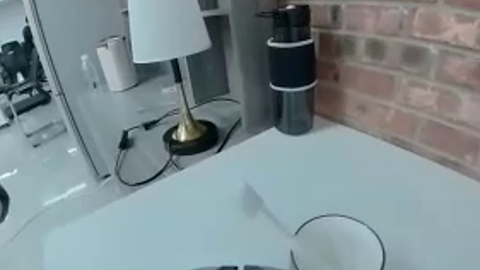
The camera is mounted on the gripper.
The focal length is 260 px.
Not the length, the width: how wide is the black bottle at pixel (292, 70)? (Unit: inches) Roughly 3.2 in.
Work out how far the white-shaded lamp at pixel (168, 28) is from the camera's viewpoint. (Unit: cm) Roughly 42.1 cm.
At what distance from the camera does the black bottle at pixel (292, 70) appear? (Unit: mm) Roughly 452 mm.
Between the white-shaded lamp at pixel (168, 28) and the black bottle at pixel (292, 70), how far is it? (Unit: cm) Roughly 23.3 cm.
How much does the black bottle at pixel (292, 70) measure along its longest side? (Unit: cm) Roughly 24.4 cm.
